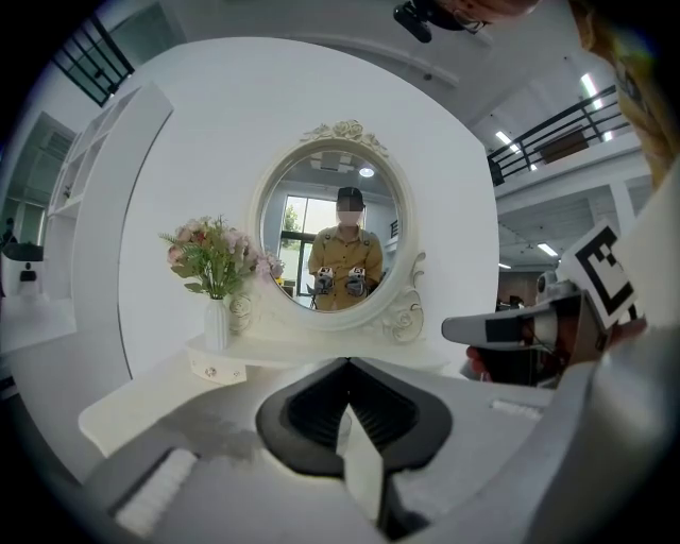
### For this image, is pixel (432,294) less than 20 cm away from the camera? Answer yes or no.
No.

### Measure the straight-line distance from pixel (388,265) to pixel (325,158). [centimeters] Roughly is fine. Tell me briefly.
The vector from pixel (388,265) to pixel (325,158) has a length of 42 cm.

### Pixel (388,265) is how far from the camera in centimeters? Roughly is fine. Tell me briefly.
In this image, the depth of pixel (388,265) is roughly 50 cm.

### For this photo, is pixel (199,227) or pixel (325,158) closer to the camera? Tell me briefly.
Comparing pixel (199,227) with pixel (325,158), the nearer to the camera is pixel (199,227).

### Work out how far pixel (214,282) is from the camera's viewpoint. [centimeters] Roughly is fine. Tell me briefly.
Along the camera's viewing axis, pixel (214,282) is 33 cm out.

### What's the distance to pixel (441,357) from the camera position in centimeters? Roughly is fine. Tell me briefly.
Pixel (441,357) is at a depth of 40 cm.

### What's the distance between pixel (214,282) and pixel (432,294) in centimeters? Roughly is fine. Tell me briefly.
The Euclidean distance from pixel (214,282) to pixel (432,294) measures 66 cm.

